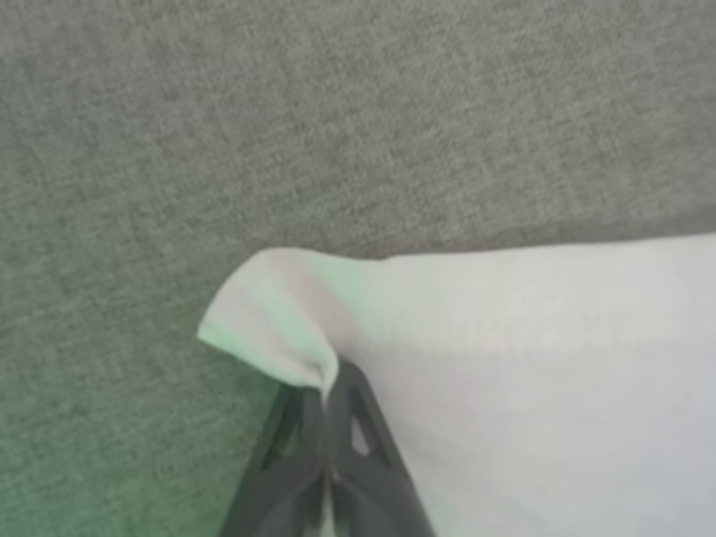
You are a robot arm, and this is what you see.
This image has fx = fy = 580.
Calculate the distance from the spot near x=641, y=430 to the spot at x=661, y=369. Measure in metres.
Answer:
About 0.012 m apart.
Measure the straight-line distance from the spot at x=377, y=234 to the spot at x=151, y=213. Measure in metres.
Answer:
0.041 m or so.
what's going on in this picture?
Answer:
a dark gripper is pinching a white cloth near its corner, over a grey textured surface with a greenish tint toward the lower left.
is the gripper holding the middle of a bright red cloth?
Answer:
no, the cloth it's holding is white, and it's pinched near a corner.
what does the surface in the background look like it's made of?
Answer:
it looks like a woven fabric.
